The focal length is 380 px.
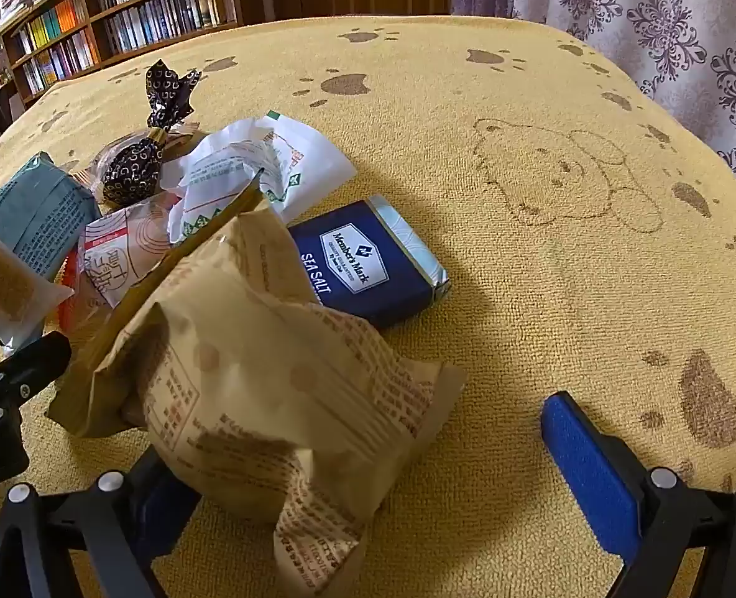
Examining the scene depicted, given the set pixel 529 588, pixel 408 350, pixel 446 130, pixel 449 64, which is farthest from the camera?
pixel 449 64

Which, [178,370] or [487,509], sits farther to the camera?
[487,509]

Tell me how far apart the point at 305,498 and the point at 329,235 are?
94mm

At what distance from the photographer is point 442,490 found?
0.321 ft

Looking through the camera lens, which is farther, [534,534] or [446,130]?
[446,130]

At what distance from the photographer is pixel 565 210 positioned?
6.36 inches

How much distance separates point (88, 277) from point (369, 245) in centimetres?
11.5

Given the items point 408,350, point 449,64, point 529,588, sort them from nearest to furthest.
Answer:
point 529,588 → point 408,350 → point 449,64

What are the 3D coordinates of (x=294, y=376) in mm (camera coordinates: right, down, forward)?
(-12, 13, 63)

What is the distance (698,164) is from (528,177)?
0.166m

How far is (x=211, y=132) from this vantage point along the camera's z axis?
22.5cm

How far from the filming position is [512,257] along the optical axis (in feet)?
0.479

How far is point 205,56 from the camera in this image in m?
0.344

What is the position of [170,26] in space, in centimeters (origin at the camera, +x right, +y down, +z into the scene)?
(-89.9, -119.8, 121.0)

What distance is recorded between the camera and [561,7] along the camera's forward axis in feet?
1.861

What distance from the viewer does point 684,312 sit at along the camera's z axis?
12.4cm

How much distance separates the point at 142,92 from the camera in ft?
0.979

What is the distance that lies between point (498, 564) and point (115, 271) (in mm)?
165

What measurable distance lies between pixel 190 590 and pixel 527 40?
0.506 meters

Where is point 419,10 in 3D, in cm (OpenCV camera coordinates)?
(20.2, -121.4, 126.9)

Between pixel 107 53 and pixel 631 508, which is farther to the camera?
pixel 107 53

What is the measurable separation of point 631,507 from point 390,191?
0.156m

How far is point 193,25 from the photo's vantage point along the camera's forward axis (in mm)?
1218
